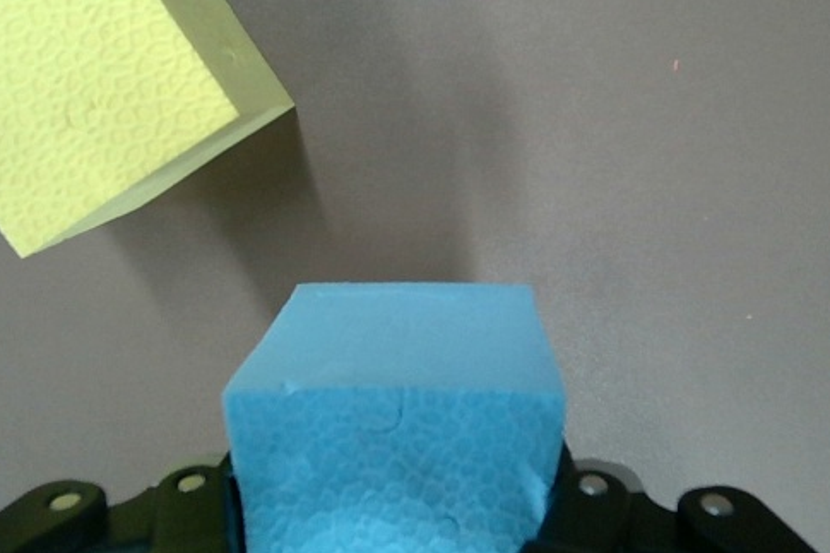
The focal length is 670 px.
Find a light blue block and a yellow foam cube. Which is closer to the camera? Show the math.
Light blue block: pixel (394, 411), depth ≈ 11.4 cm
Yellow foam cube: pixel (77, 69), depth ≈ 14.2 cm
Comparison: 11.4 < 14.2
Answer: light blue block
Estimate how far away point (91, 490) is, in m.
0.112
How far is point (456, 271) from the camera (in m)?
0.218
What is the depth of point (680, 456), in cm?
23.2
